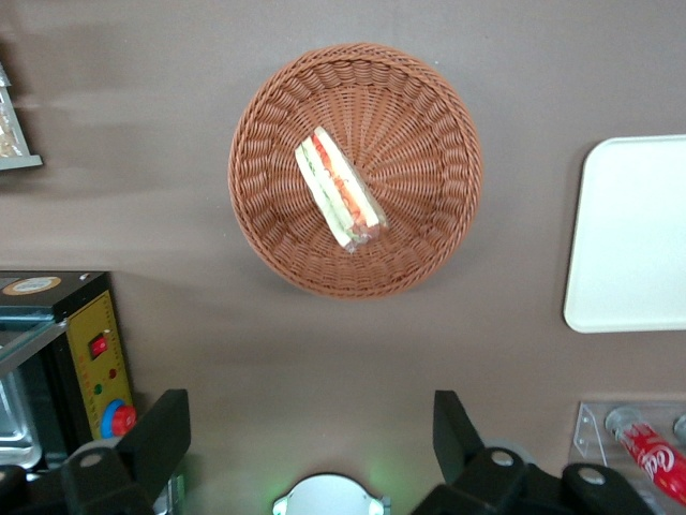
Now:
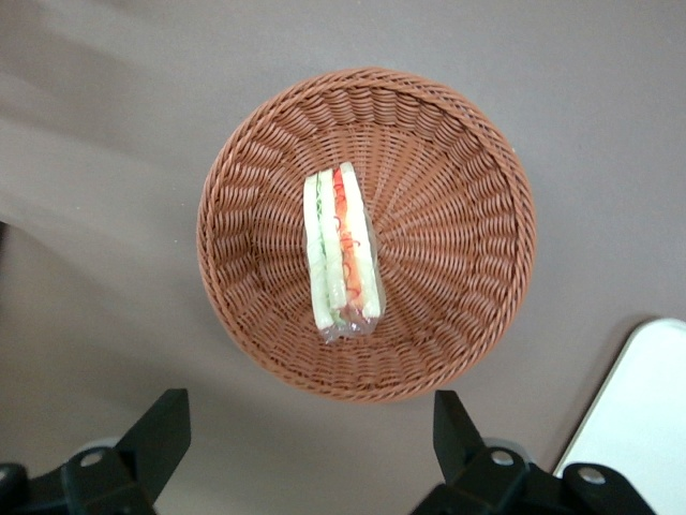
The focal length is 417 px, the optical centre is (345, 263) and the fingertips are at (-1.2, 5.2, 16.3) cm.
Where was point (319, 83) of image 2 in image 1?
[275, 80]
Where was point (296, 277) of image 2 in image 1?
[318, 224]
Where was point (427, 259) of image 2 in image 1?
[404, 171]
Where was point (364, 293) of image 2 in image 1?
[363, 211]
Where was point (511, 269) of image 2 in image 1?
[465, 154]
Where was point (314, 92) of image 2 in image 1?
[274, 88]
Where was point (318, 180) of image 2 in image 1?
[303, 148]
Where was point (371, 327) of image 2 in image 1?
[376, 232]
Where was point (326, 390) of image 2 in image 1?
[370, 292]
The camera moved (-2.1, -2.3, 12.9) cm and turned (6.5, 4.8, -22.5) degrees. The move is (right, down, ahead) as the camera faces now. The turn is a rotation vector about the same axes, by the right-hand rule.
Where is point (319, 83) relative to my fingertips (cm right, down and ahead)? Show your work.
Match in image 1: (275, 80)
Lens distortion: small
Without the rotation = (275, 80) rotated by (-6.5, -4.8, 22.5) degrees = (308, 113)
Shift in y = 113 − 83 = 30 px
Pixels from centre = 113 − 263 = -150 px
Depth = (focal length × move down − pixels from centre × move ahead) / shift = (417 × (-2.3) − (-150) × 12.9) / 30 = (-959.1 − (-1935)) / 30 = 975.9 / 30 = 32.5 cm
Right of the camera = (x − centre x) × depth / focal length = (319 − 345) × 32.5 / 417 = -2.0 cm
Down from the camera = (y − centre y) × depth / focal length = (83 − 263) × 32.5 / 417 = -14.0 cm
Offset = (right, down, depth) − fingertips = (-2.0, -14.0, 32.5) − (-1.2, 5.2, 16.3) = (-0.8, -19.2, 16.2) cm
Between the fingers? no
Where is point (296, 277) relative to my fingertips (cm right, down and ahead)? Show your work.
Match in image 1: (318, 224)
Lens distortion: small
Without the rotation = (318, 224) rotated by (-6.5, -4.8, 22.5) degrees = (292, 256)
Shift in y = 256 − 277 = -21 px
Pixels from centre = 256 − 263 = -7 px
Depth = (focal length × move down − pixels from centre × move ahead) / shift = (417 × (-2.3) − (-7) × 12.9) / (-21) = (-959.1 − (-90.3)) / (-21) = -868.8 / (-21) = 41.4 cm
Right of the camera = (x − centre x) × depth / focal length = (296 − 345) × 41.4 / 417 = -4.9 cm
Down from the camera = (y − centre y) × depth / focal length = (277 − 263) × 41.4 / 417 = 1.4 cm
Offset = (right, down, depth) − fingertips = (-4.9, 1.4, 41.4) − (-1.2, 5.2, 16.3) = (-3.7, -3.8, 25.1) cm
Between the fingers? no
